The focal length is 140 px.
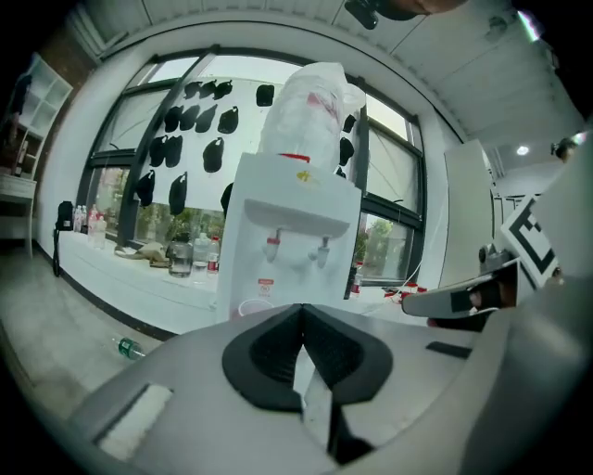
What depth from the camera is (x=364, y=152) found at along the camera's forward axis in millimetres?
980

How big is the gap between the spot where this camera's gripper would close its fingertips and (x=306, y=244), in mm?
215

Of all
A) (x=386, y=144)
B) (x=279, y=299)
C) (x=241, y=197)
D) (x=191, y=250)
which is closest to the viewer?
(x=241, y=197)

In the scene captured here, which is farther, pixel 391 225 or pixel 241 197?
pixel 391 225

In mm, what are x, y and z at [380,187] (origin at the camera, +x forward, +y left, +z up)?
(1067, -702, 417)

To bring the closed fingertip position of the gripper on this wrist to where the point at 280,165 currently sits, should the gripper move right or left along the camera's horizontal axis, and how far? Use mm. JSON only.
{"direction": "left", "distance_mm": 44}

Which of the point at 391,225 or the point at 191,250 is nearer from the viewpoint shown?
the point at 191,250

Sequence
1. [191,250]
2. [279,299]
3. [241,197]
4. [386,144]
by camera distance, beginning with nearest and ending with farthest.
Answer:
1. [241,197]
2. [279,299]
3. [191,250]
4. [386,144]

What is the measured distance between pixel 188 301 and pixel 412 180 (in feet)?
6.55

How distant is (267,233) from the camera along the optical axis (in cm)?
29.2

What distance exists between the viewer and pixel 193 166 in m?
0.76

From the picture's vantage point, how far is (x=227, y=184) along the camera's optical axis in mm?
831

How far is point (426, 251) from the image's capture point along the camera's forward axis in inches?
43.39

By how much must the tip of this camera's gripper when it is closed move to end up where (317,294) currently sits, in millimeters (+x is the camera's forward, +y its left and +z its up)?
(226, -39, -94)

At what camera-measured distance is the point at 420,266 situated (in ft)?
3.74

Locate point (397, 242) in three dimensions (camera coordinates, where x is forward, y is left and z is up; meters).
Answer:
(1.219, -0.974, -0.062)

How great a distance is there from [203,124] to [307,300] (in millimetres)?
1294

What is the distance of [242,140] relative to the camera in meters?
0.83

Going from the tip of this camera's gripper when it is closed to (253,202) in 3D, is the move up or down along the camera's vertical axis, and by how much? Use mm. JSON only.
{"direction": "up", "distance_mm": 116}

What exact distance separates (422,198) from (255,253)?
1701 mm

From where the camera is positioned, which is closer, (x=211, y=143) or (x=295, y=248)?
(x=295, y=248)

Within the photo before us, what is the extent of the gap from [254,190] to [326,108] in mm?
345

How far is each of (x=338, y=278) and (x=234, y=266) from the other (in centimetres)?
23.8

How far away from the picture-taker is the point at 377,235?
113.5cm

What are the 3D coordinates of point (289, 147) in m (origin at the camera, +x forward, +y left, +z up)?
(0.331, 0.024, 0.235)

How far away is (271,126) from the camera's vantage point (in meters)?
0.34

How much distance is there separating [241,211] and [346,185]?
237 millimetres
